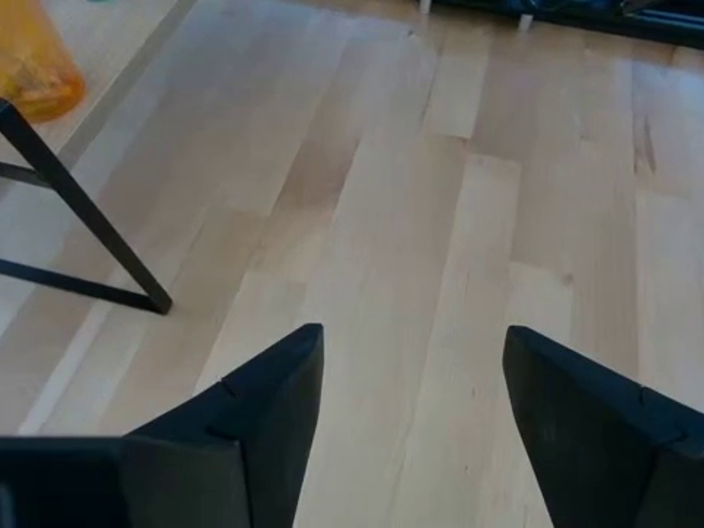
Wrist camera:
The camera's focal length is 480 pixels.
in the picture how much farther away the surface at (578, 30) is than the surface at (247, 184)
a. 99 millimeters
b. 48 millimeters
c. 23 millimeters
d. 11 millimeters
a
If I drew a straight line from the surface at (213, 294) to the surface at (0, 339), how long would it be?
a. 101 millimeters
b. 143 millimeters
b
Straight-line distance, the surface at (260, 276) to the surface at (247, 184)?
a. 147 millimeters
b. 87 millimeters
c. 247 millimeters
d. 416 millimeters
b
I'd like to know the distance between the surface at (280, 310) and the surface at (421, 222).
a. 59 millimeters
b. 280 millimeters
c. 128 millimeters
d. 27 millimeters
c
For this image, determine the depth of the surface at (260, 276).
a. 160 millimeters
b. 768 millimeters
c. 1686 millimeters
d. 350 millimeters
d
